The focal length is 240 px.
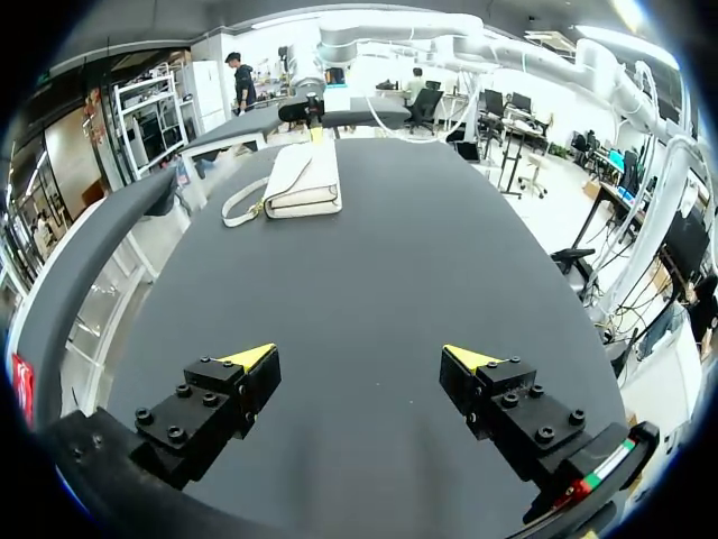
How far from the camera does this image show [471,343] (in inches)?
9.31

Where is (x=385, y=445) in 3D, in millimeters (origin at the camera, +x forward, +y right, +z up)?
(168, 24, -158)

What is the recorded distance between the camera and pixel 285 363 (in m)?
0.228

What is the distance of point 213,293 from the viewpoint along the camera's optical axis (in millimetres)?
295

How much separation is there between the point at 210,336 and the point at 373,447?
0.226 m

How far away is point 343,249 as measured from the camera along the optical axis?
0.351 metres

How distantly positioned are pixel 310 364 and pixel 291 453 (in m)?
0.097

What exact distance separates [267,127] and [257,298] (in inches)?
55.64

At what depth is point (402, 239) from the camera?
366mm

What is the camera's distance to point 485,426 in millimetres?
61

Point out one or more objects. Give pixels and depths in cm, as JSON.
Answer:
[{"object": "bag", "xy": [302, 180], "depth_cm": 40.2}]

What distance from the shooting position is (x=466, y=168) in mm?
594

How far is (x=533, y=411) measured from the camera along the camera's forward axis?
4.6cm

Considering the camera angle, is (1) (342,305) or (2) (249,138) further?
(2) (249,138)

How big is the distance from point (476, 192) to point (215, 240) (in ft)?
1.850

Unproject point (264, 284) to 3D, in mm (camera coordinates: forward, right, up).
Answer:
(307, -129, -23)

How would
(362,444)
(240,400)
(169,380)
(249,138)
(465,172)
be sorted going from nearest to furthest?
(240,400) < (362,444) < (169,380) < (465,172) < (249,138)

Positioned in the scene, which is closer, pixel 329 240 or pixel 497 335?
pixel 497 335
